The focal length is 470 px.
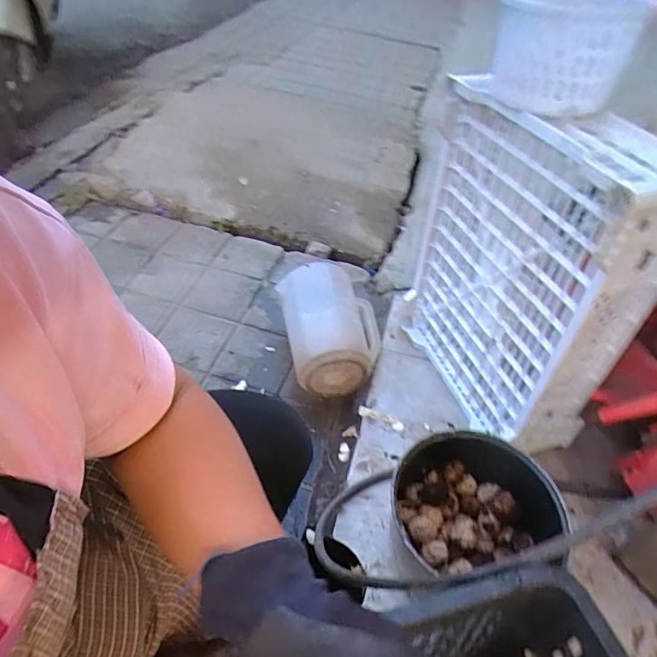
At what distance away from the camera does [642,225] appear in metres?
0.467

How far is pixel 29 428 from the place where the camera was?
221mm

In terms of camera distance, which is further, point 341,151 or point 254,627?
point 341,151

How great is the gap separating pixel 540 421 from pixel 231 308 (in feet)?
2.064

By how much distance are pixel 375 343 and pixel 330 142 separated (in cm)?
51.4

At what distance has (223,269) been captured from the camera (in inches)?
41.52

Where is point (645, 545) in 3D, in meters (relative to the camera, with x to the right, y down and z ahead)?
(0.423, 0.290, 0.628)

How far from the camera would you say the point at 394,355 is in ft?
3.027

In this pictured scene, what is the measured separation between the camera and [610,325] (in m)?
0.580

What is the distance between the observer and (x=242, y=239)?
109.6cm

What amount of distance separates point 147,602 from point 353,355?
50.5cm

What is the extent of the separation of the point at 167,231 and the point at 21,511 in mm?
964

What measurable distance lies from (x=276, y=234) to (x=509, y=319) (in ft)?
1.963

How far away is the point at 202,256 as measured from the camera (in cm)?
106.3

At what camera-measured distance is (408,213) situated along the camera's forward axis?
1.076m

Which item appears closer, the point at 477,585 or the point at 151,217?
the point at 477,585

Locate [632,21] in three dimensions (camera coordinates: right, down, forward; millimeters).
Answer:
(250, -252, 386)

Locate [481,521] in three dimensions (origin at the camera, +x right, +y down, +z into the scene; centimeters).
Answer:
(21.8, 27.6, 67.0)

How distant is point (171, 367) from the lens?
347 millimetres

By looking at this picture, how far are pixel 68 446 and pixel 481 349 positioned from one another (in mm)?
646

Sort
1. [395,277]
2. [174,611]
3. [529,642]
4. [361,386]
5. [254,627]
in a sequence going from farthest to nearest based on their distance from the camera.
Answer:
[395,277] > [361,386] > [529,642] > [174,611] > [254,627]

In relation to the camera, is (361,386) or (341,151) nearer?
(361,386)

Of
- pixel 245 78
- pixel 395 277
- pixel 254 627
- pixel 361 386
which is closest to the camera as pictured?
pixel 254 627
